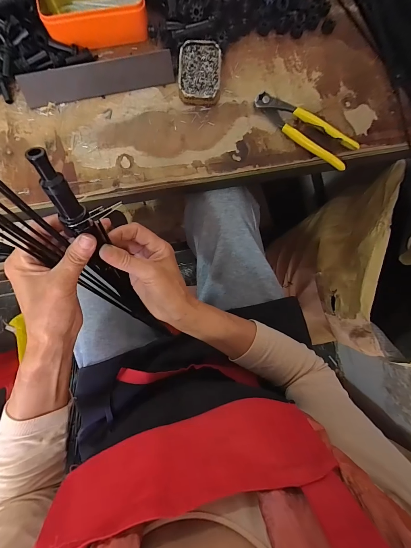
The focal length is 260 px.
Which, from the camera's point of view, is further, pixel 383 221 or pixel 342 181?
pixel 342 181

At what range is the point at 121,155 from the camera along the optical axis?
37.6cm

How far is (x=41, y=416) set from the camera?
0.950 ft

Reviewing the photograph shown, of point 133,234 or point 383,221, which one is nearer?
point 133,234

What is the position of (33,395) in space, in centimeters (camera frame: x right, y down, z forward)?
(-18.3, 12.9, 27.1)

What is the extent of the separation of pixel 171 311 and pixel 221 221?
200 millimetres

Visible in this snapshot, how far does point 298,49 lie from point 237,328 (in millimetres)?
435

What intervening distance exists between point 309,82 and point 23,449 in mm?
619

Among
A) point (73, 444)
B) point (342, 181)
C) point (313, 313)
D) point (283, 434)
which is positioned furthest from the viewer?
point (313, 313)

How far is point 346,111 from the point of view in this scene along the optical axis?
0.389 metres

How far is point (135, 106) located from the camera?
1.263 feet

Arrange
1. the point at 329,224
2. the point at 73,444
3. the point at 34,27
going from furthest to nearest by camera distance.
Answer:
the point at 329,224, the point at 73,444, the point at 34,27

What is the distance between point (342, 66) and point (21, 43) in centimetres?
47.2

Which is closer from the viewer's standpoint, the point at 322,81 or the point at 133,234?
the point at 133,234

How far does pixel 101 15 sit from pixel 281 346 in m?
0.526

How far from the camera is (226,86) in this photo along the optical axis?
0.390 metres

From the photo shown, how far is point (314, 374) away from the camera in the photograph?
358 mm

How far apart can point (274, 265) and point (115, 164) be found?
62.6 centimetres

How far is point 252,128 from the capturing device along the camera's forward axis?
0.384 metres

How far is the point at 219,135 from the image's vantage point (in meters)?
0.384

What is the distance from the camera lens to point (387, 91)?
39.0cm

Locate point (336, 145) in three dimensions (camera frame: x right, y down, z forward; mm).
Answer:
(193, -190, 377)

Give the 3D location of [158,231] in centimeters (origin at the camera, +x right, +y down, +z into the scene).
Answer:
(-20.3, -18.5, 110.2)
